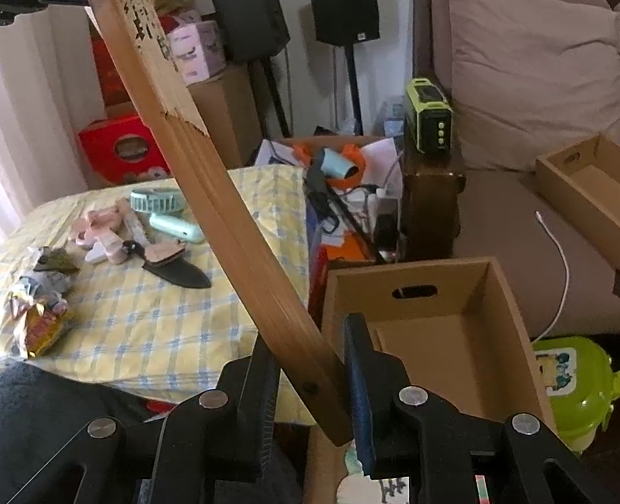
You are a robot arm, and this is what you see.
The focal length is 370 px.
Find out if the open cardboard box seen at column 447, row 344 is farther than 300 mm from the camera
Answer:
Yes.
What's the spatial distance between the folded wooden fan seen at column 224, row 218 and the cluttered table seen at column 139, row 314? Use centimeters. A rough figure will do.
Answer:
31 cm.
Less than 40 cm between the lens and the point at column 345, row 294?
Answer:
No.
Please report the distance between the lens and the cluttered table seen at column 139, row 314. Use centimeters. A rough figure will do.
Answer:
37 cm.
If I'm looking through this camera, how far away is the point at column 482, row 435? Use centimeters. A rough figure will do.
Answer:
7 cm.
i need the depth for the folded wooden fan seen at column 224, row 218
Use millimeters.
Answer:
109 mm.
